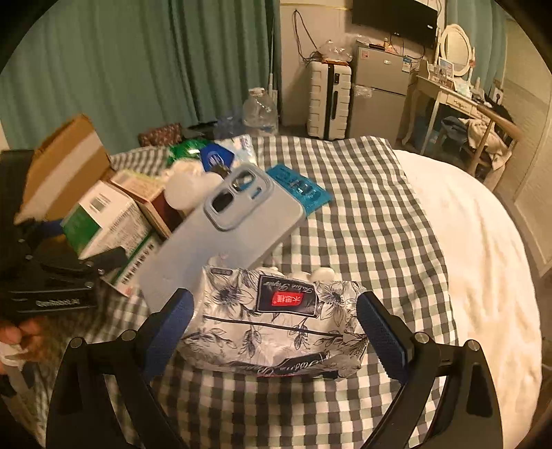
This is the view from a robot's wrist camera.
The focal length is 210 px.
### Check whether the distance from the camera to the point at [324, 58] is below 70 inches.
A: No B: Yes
B

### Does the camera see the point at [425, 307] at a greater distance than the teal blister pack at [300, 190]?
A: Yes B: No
B

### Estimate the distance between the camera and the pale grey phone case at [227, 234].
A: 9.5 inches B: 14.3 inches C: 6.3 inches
C

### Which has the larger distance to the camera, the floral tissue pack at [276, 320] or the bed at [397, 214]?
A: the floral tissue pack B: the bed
B

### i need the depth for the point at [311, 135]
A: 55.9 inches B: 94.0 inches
A

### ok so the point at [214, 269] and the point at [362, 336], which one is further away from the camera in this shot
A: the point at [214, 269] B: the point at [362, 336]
A

